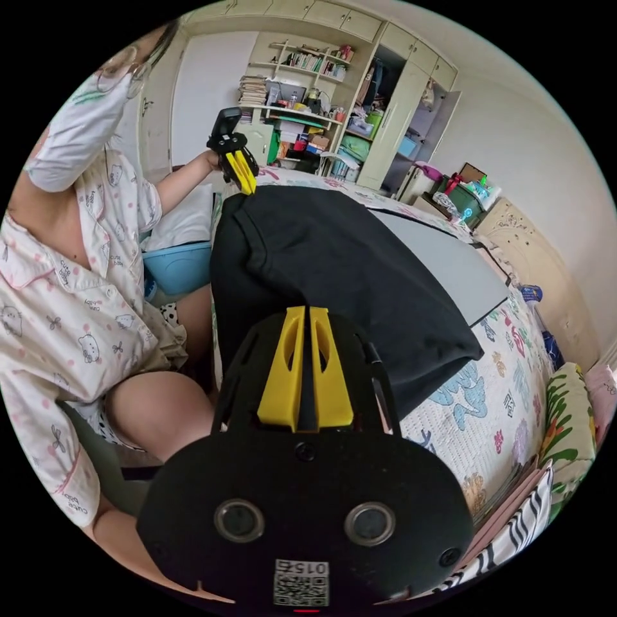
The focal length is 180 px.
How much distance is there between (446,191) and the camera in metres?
1.907

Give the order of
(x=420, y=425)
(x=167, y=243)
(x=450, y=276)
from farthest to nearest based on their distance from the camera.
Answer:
(x=167, y=243), (x=450, y=276), (x=420, y=425)

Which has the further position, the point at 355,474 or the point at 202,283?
the point at 202,283

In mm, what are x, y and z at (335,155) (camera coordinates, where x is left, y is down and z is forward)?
(-407, -2388, 2112)

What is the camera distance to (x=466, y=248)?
1.114 m

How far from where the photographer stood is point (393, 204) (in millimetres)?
1110

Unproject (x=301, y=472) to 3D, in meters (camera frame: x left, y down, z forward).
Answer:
(0.002, 0.044, 0.040)

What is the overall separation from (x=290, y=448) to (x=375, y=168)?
4135mm

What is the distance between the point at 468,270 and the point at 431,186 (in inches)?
105.03

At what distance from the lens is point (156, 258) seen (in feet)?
2.423

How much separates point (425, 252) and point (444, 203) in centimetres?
235.2

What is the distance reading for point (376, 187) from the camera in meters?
3.149

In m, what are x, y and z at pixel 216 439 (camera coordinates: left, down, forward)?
(0.030, 0.041, 0.046)

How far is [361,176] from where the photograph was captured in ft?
9.476

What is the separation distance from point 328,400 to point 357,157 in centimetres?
394.1

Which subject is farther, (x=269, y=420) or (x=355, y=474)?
(x=269, y=420)

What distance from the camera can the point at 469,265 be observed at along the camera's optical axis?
80.8cm

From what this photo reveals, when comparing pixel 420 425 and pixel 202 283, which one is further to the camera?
pixel 202 283

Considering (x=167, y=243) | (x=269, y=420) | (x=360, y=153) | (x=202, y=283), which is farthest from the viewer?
(x=360, y=153)

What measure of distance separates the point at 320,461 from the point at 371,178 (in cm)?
418.3

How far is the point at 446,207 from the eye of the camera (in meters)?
1.885

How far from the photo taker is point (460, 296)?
0.519m

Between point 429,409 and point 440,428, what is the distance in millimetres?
49
